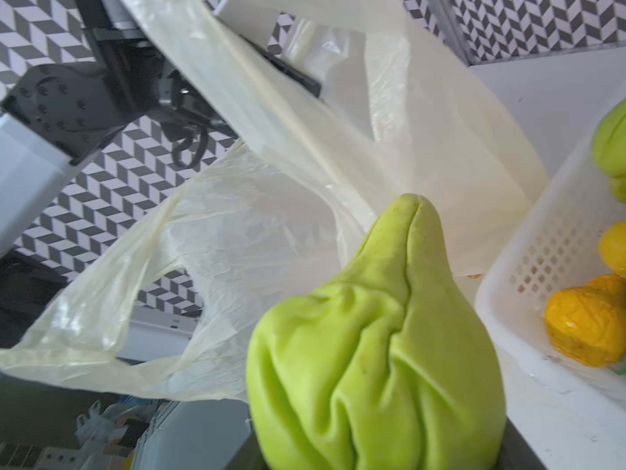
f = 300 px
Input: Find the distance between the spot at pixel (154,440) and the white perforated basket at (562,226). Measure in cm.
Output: The vector from the spot at pixel (154,440) to the white perforated basket at (562,226) has a length of 97.4 cm.
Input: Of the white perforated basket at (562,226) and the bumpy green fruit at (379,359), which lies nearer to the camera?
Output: Comparing the white perforated basket at (562,226) and the bumpy green fruit at (379,359), the smaller distance from the camera belongs to the bumpy green fruit.
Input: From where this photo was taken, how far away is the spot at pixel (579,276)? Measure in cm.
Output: In camera coordinates, the spot at pixel (579,276) has a depth of 24.1 cm.
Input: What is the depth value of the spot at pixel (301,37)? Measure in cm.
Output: The distance from the camera to the spot at pixel (301,37) is 21.7 cm.
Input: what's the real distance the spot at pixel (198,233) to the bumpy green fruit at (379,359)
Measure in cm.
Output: The direct distance between the spot at pixel (198,233) and the bumpy green fruit at (379,359) works out to 22.0 cm.
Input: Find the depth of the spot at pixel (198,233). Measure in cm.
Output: The spot at pixel (198,233) is at a depth of 25.4 cm.
